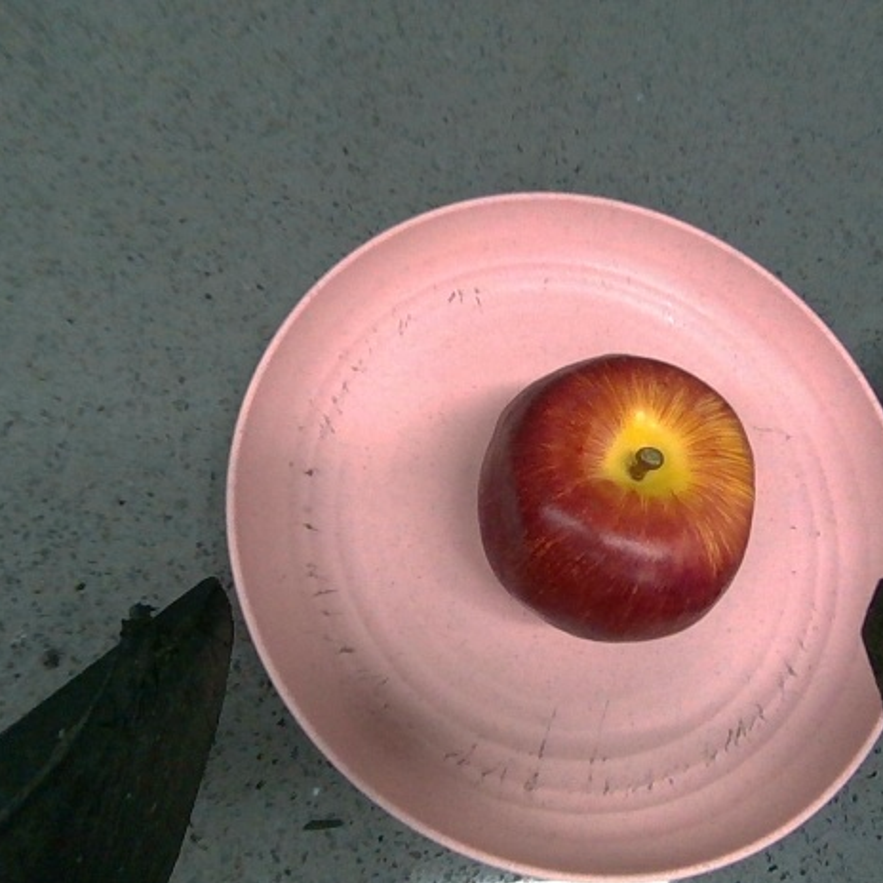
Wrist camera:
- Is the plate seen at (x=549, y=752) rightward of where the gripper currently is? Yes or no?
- yes
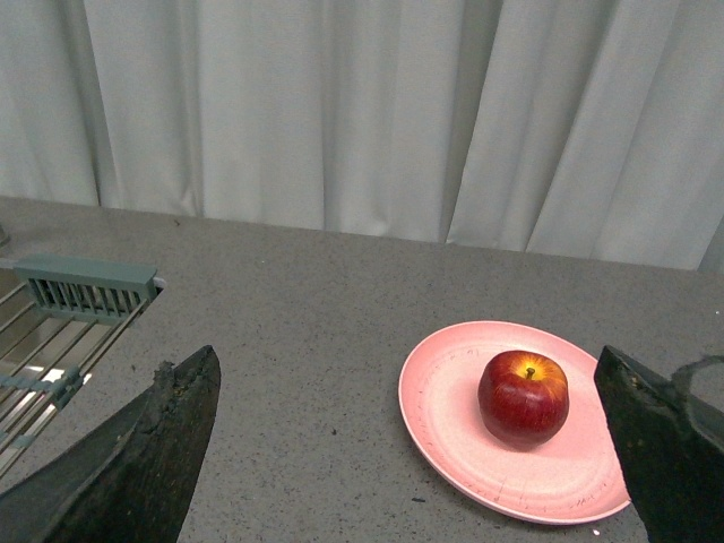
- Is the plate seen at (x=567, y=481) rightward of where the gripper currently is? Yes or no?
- yes
